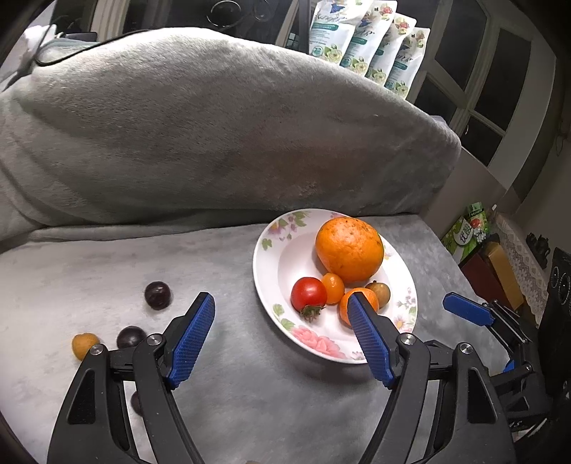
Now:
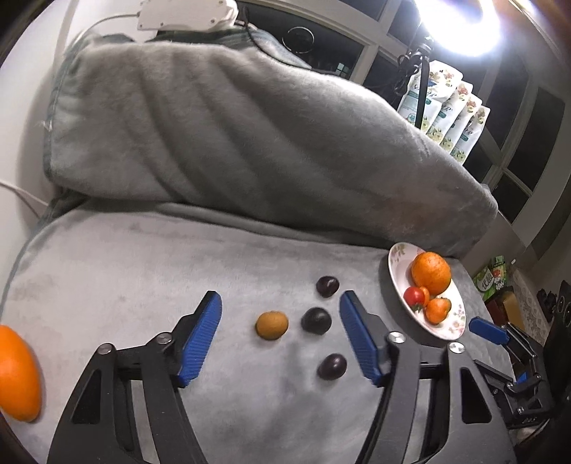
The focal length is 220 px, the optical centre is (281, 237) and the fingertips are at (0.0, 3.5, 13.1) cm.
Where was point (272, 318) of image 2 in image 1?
[76, 343]
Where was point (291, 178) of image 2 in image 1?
[88, 176]
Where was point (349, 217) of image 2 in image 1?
[187, 194]
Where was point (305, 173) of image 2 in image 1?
[99, 164]
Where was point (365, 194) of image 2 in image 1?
[186, 159]
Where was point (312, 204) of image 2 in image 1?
[131, 193]
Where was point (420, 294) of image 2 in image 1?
[317, 289]
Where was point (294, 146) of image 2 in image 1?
[78, 140]
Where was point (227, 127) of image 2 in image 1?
[28, 151]
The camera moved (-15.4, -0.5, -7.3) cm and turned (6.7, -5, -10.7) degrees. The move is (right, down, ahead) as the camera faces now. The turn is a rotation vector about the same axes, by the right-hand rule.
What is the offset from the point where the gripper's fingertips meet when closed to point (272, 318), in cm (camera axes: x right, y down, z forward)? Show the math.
Match in image 1: (76, 343)
Lens distortion: too large to triangulate
Depth by eye ≈ 17.4 cm
Right of the camera ≈ -0.7 cm
Down from the camera ≈ 6.8 cm
From the fingertips = (right, down, depth) - fingertips = (-0.7, 6.8, 17.4) - (0.0, 3.5, 13.1) = (-0.7, 3.3, 4.3) cm
Between the fingers? no
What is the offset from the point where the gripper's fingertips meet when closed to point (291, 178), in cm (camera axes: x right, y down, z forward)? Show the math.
Match in image 1: (88, 176)
Lens distortion: too large to triangulate
Depth by eye ≈ 22.4 cm
Right of the camera = (x - centre x) × depth / focal length = (291 - 281) × 22.4 / 220 = 1.0 cm
Down from the camera = (y - centre y) × depth / focal length = (178 - 237) × 22.4 / 220 = -6.0 cm
From the fingertips = (right, down, depth) - fingertips = (1.0, -6.0, 22.4) - (0.0, 3.5, 13.1) = (1.0, -9.5, 9.3) cm
Between the fingers? no
